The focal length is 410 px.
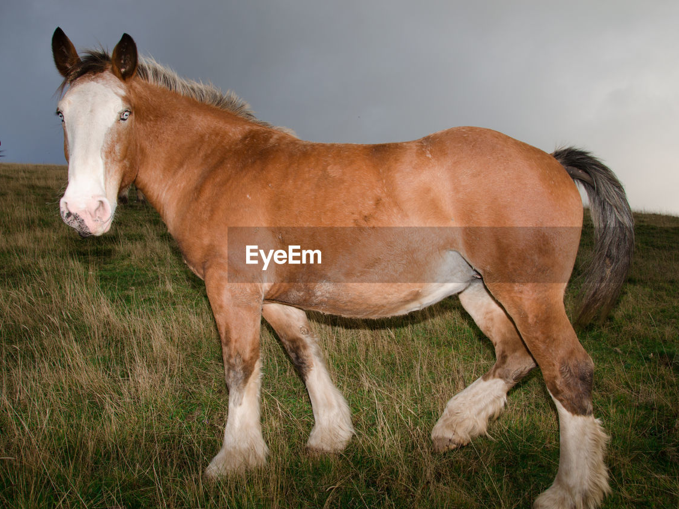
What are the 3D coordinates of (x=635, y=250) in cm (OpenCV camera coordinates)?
(869, -11, 1194)

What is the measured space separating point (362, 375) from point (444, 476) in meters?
1.48

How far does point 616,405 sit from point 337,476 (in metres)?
2.87

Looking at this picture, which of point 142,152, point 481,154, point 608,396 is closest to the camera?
point 481,154

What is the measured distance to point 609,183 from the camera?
3254 mm

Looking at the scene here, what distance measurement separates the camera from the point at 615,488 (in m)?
2.96

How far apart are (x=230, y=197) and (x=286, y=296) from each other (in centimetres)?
89

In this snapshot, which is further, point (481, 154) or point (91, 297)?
point (91, 297)

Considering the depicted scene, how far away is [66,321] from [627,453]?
6.57 m

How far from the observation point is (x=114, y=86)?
123 inches

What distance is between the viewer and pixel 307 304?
328 centimetres

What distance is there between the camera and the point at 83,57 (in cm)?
334

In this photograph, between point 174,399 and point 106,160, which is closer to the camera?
point 106,160

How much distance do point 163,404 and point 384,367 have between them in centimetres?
233

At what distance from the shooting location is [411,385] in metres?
4.26

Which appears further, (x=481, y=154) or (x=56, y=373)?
(x=56, y=373)

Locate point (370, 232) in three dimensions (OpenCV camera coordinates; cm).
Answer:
(22, -15, 288)

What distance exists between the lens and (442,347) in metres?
5.25

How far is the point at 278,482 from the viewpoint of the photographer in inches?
108

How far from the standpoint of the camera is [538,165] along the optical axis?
283cm

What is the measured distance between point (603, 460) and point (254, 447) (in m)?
2.67

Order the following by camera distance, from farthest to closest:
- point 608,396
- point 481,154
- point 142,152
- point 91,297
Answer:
1. point 91,297
2. point 608,396
3. point 142,152
4. point 481,154

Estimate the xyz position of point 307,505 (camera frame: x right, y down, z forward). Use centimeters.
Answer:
(-21, 165, 270)
